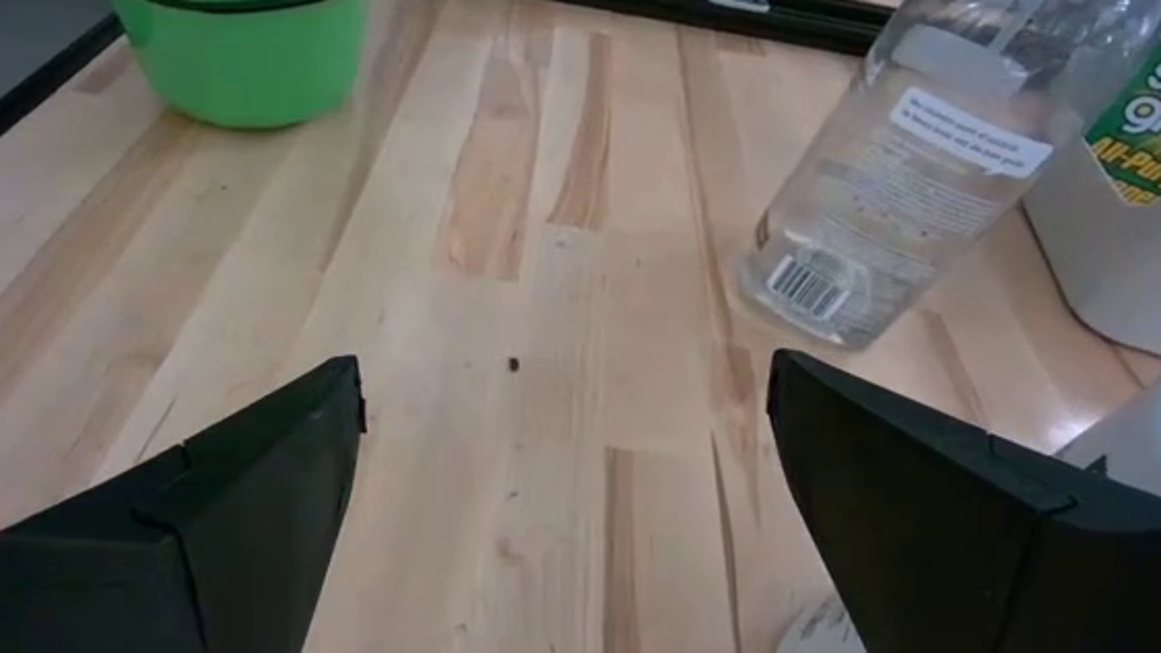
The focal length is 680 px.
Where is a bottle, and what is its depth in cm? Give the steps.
Position in the image: (1011, 44)
Edge pixels: (876, 42), (1041, 166)
Size in the image = √((1041 - 876)² + (166 - 42)²) = 206 px
Physical size ≈ 7.3 cm
Distance = focal length × physical size / size in the image = 680 × 7.3 / 206 = 24.1 cm
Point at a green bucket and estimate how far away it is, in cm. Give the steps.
Position in the image: (256, 69)
Edge pixels: (120, 19), (366, 19)
Size in the image = 366 - 120 = 246 px
Physical size ≈ 11.7 cm
Distance = focal length × physical size / size in the image = 680 × 11.7 / 246 = 32.3 cm
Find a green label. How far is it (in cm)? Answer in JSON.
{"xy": [1131, 136], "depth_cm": 39.2}
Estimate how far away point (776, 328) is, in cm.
32.3
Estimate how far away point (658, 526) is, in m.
0.24
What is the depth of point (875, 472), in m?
0.08
